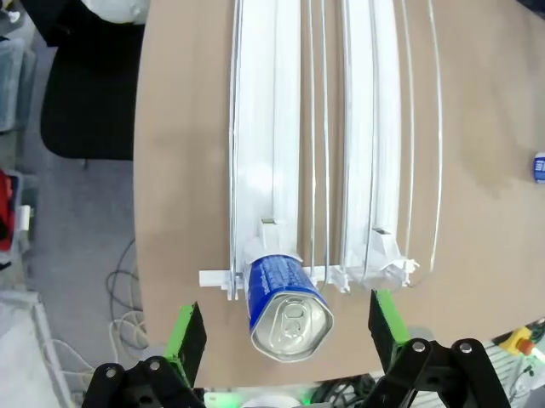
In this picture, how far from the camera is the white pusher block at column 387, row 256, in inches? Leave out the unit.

10.9

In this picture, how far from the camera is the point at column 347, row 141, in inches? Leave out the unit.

12.0

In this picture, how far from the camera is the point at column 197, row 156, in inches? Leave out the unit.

11.4

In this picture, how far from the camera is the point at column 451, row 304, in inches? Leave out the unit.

14.9

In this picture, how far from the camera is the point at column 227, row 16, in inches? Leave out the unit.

10.5

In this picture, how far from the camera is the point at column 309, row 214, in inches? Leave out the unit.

12.5

